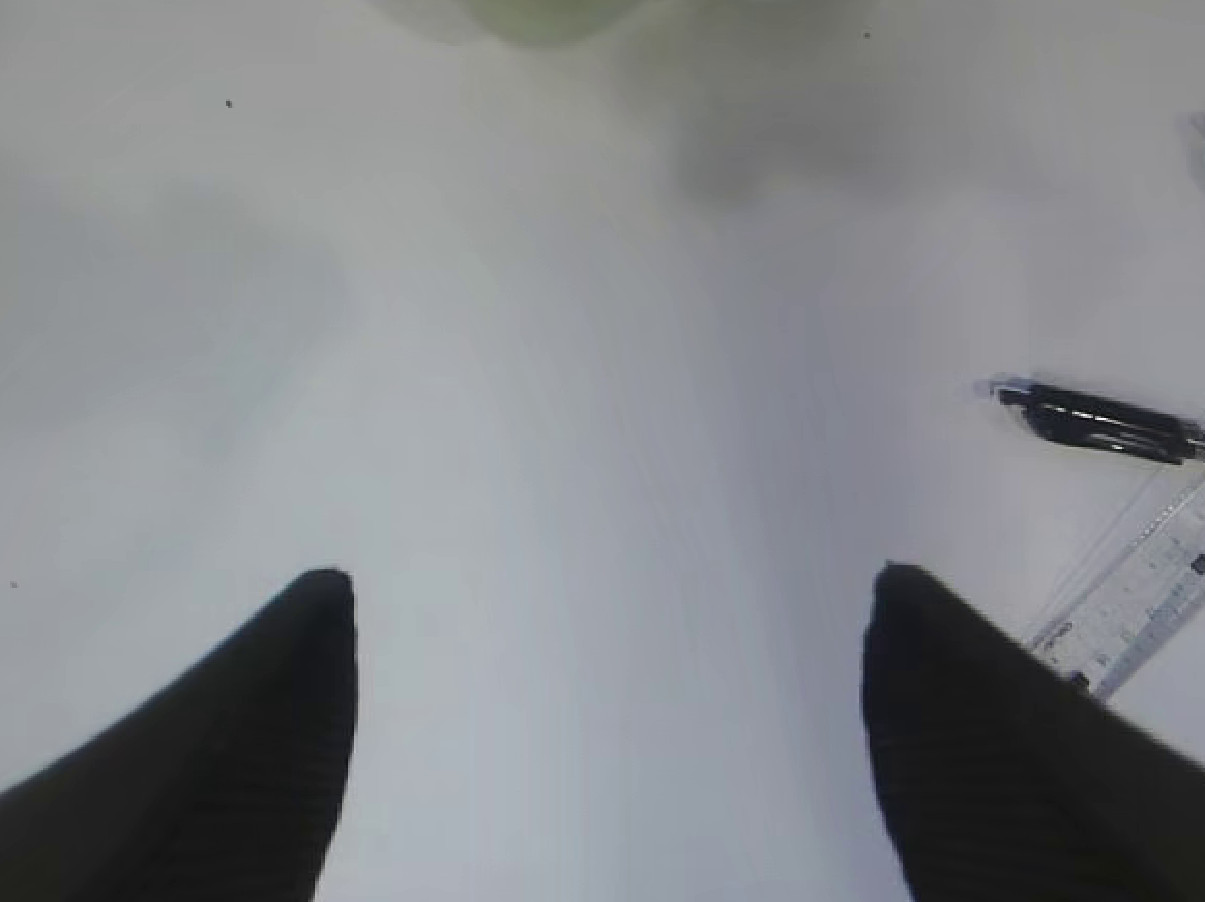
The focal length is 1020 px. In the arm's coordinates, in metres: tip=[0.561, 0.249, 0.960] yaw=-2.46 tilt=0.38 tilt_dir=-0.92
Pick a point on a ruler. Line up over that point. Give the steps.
Ruler: pixel (1143, 592)
Going straight down, the gripper lands at: (591, 483)
Error right in the image ≈ 0.166 m
Error up in the image ≈ -0.030 m
Image right, in the arm's axes = (cos(yaw), sin(yaw)) = (cos(-2.46), sin(-2.46)) = (-0.777, -0.630)
Image up, in the arm's axes = (-sin(yaw), cos(yaw)) = (0.630, -0.777)
Move = error right × image right + error up × image up = 0.166 × (-0.777, -0.630) + (-0.030) × (0.630, -0.777) = (-0.148, -0.081) m
New position = tip + move = (0.561, 0.249) + (-0.148, -0.081) = (0.413, 0.168) m
Distance to move = √((-0.148)² + (-0.081)²) = 0.169 m
Lined up already (within 0.02 m)? 0.169 ≥ 0.02, so no
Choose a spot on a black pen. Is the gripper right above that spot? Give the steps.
Black pen: pixel (1067, 416)
Going straight down, the gripper lands at: (591, 483)
Error right in the image ≈ 0.141 m
Error up in the image ≈ 0.022 m
Image right, in the arm's axes = (cos(yaw), sin(yaw)) = (cos(-2.46), sin(-2.46)) = (-0.777, -0.630)
Image up, in the arm's axes = (-sin(yaw), cos(yaw)) = (0.630, -0.777)
Move = error right × image right + error up × image up = 0.141 × (-0.777, -0.630) + 0.022 × (0.630, -0.777) = (-0.096, -0.106) m
New position = tip + move = (0.561, 0.249) + (-0.096, -0.106) = (0.465, 0.143) m
Distance to move = √((-0.096)² + (-0.106)²) = 0.143 m
Lined up (within 0.02 m)? 0.143 ≥ 0.02, so no
